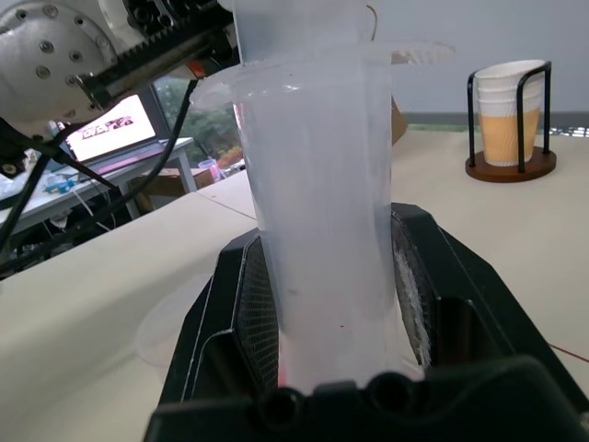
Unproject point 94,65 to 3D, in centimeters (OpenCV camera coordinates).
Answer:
(-10.2, -8.1, 18.7)

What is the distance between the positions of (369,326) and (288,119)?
55 mm

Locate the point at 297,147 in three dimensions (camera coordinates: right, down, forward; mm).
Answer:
(2, -16, 79)

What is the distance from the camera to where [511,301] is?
2.50 inches

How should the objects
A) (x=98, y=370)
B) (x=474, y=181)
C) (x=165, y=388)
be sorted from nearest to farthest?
1. (x=165, y=388)
2. (x=98, y=370)
3. (x=474, y=181)

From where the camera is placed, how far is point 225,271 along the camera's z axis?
7.7 cm

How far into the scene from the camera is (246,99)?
0.078 m

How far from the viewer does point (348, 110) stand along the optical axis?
7.7 centimetres

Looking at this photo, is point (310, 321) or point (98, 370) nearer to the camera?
point (310, 321)

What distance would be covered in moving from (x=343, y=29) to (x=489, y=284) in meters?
0.059

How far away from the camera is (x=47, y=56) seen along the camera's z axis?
0.174 meters

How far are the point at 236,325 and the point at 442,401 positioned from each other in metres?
0.035

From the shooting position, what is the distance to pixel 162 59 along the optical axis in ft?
0.377

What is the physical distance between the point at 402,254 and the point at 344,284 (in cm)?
1.6

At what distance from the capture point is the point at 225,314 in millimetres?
65

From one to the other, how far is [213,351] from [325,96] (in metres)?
0.055

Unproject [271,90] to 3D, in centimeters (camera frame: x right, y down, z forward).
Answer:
(-0.4, -2.7, 7.6)

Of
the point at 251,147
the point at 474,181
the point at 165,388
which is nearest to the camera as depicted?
the point at 165,388

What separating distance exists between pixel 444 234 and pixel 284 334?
0.151 ft

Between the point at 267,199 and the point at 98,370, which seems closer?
the point at 267,199

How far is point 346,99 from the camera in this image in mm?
77

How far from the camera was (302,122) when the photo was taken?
0.078 meters
